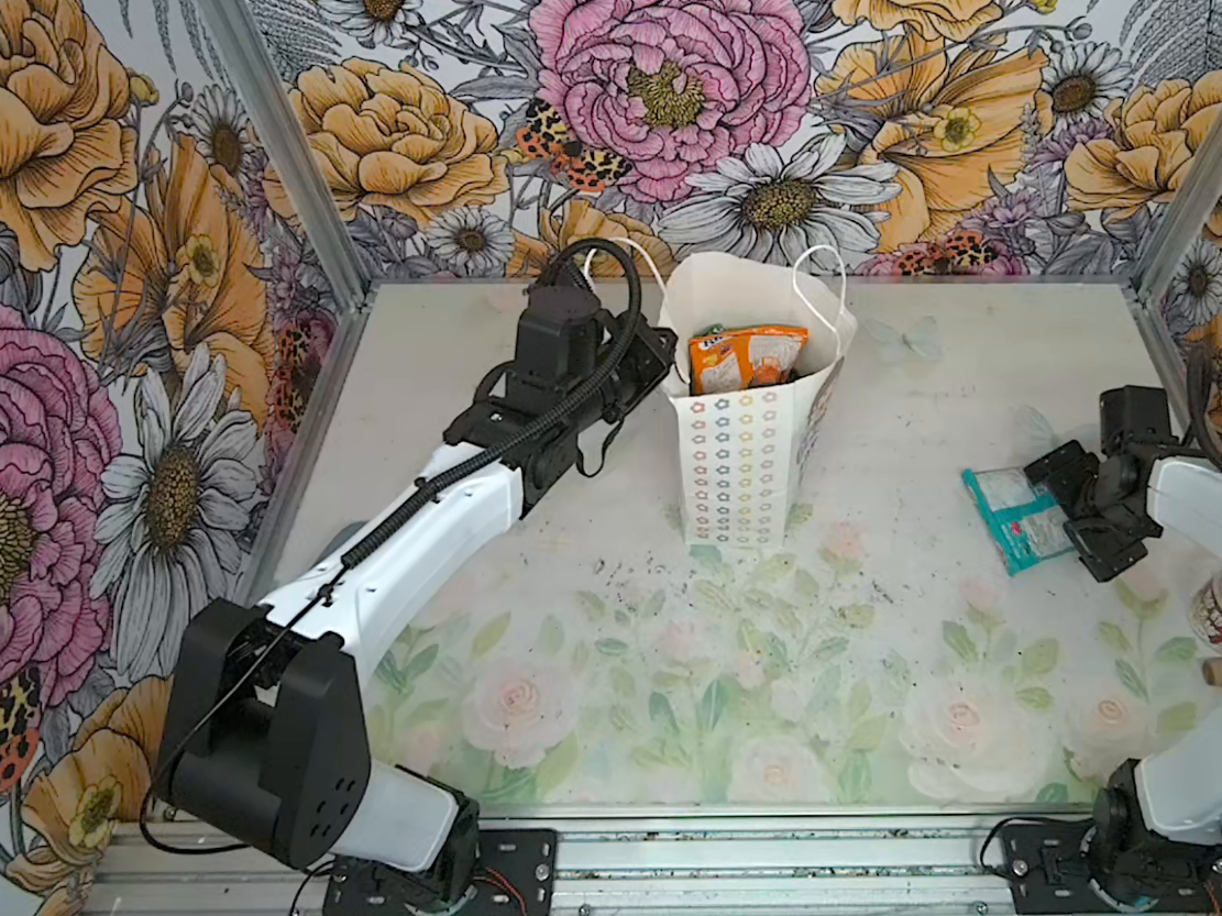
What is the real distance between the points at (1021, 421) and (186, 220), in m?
1.007
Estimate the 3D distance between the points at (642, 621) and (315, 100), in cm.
75.4
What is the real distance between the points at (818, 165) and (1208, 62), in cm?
48.3
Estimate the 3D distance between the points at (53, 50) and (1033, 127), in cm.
104.3
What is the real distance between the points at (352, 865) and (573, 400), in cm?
50.9
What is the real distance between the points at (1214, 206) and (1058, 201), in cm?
19.8
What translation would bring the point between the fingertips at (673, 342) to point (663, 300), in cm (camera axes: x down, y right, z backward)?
-4.3, -1.0, -0.5
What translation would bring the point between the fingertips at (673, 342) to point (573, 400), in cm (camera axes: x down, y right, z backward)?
4.7, -5.9, 24.2
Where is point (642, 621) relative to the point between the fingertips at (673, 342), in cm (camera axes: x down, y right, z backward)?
30.4, -3.8, -6.9
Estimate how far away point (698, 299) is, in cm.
94.5
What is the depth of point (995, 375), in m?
1.178
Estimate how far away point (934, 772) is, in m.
0.816
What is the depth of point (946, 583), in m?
0.941
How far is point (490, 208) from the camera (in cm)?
117.7
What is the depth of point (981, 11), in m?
0.960
